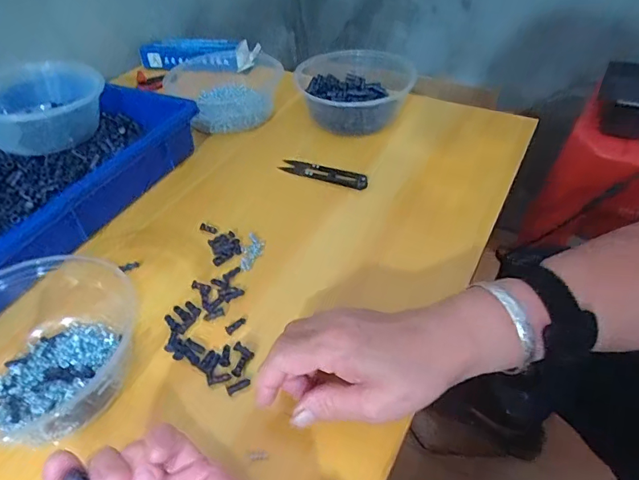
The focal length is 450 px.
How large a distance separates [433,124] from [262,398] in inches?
15.95

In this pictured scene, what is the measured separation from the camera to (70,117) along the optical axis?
48.9 cm

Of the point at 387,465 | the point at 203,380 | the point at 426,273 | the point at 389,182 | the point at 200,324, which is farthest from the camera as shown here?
the point at 389,182

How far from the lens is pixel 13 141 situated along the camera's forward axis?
0.49 m

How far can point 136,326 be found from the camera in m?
0.35

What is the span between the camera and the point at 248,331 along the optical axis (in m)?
0.34

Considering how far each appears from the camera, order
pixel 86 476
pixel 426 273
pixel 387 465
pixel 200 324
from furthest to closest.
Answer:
pixel 426 273
pixel 200 324
pixel 387 465
pixel 86 476

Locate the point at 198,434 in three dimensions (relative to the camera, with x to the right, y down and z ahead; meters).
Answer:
(-0.078, 0.125, 0.292)

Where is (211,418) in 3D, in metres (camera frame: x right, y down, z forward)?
(-0.071, 0.117, 0.299)

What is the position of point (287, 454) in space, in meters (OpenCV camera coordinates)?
(-0.019, 0.132, 0.279)

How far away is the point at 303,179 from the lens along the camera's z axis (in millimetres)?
485

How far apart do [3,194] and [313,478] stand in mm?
418

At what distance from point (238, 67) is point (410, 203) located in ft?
1.24

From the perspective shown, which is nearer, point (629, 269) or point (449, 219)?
point (629, 269)

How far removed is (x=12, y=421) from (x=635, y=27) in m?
1.01

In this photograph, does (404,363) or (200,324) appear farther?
(200,324)

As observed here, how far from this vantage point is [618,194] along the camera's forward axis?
58.9 cm

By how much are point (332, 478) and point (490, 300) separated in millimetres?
141

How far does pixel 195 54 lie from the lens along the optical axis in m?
0.68

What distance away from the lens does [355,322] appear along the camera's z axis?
0.26 metres

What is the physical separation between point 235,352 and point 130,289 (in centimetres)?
11.7

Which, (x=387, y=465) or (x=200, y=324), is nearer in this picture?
(x=387, y=465)

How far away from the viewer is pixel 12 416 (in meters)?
0.30
